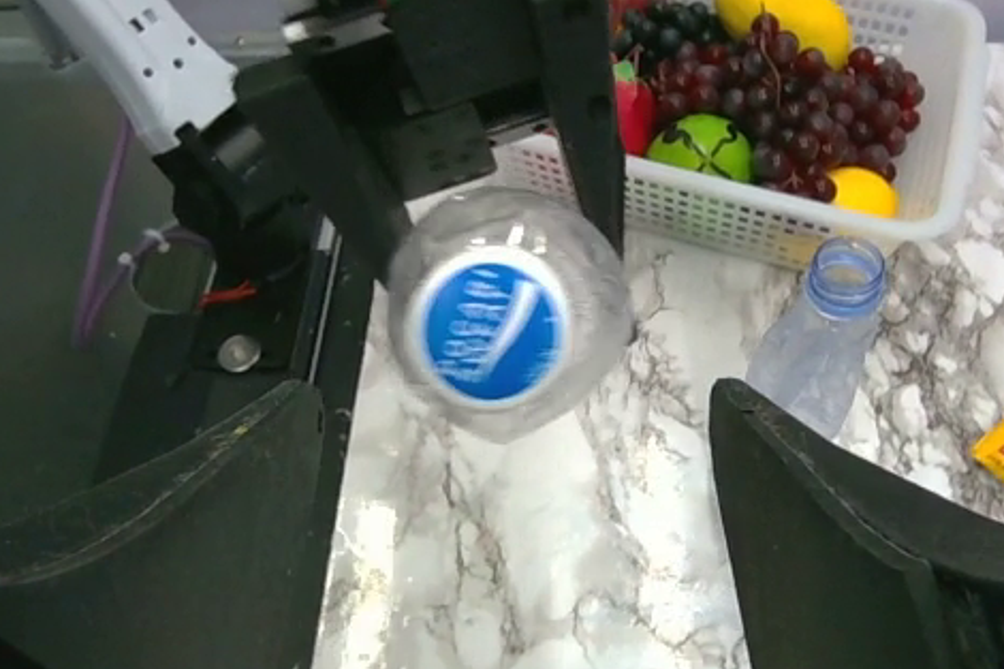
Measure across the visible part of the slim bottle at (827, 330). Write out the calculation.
Actual size ≈ 3.9 cm
Edges: (787, 310), (865, 349)
Size in the image = √((865 − 787)² + (349 − 310)²) = 87 px
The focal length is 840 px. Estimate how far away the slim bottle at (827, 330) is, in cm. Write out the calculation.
Depth = focal length × actual size ÷ size in the image = 840 × 3.9 ÷ 87 = 37.7 cm
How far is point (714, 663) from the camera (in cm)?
45.8
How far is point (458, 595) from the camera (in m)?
0.485
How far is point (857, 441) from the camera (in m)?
0.535
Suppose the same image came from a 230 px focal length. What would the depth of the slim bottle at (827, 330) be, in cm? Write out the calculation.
Depth = focal length × actual size ÷ size in the image = 230 × 3.9 ÷ 87 = 10.3 cm
